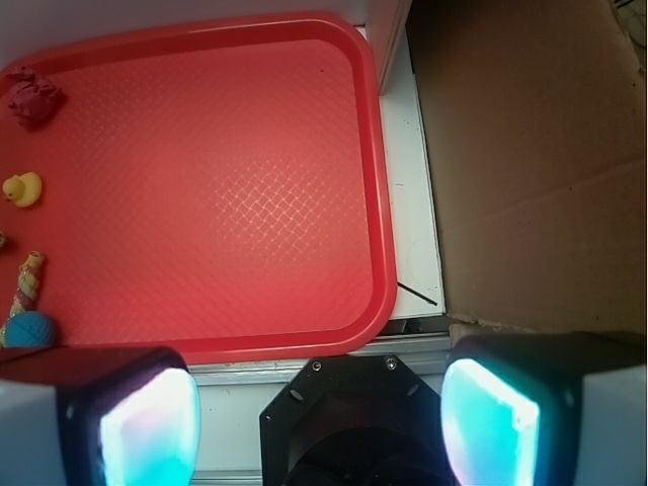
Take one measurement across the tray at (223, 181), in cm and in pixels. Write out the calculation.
Physical size ≈ 31.3 cm
Edge pixels: (181, 26), (202, 364)
Size in the image = √((202 − 181)² + (364 − 26)²) = 339 px
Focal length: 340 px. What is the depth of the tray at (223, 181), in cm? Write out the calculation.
Distance from the camera = focal length × physical size ÷ size in the image = 340 × 31.3 ÷ 339 = 31.4 cm
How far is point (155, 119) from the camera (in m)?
0.31
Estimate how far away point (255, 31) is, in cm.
30.7
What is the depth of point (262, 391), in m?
0.28
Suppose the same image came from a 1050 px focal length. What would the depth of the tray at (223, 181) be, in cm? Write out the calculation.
Distance from the camera = focal length × physical size ÷ size in the image = 1050 × 31.3 ÷ 339 = 96.9 cm
